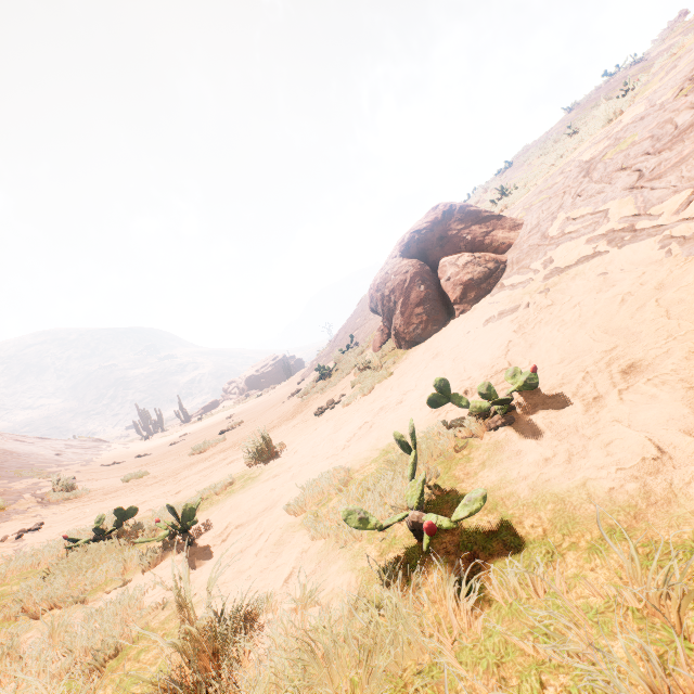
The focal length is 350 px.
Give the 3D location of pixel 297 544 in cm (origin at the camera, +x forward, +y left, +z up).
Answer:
(227, 32, -130)

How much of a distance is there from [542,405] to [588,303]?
6.38 ft

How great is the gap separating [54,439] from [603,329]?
30.1m

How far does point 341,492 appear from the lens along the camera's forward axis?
249 cm

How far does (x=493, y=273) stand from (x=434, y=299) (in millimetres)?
1183

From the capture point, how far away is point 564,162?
8.30 meters

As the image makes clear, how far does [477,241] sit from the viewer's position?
24.4 ft

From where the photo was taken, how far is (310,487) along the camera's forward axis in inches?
117

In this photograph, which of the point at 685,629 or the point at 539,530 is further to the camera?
the point at 539,530

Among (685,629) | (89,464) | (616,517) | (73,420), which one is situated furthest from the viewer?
(73,420)

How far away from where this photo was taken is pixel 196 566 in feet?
8.55

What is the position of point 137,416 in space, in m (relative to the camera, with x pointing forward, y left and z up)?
(79.31, 47.96, -15.99)

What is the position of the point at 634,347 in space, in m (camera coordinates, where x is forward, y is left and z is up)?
(2.59, -2.15, 0.00)

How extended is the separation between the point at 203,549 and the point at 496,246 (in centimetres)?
722

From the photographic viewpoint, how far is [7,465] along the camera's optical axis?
1316 centimetres

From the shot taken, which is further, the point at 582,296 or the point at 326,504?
the point at 582,296

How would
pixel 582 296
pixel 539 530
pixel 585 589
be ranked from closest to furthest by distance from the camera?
pixel 585 589 < pixel 539 530 < pixel 582 296

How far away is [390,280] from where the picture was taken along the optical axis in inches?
301

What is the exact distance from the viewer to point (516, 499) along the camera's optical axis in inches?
68.4

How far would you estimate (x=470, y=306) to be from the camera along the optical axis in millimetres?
6445

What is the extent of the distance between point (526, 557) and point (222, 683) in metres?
1.24

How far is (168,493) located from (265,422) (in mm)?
4537

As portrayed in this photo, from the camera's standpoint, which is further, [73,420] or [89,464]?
[73,420]
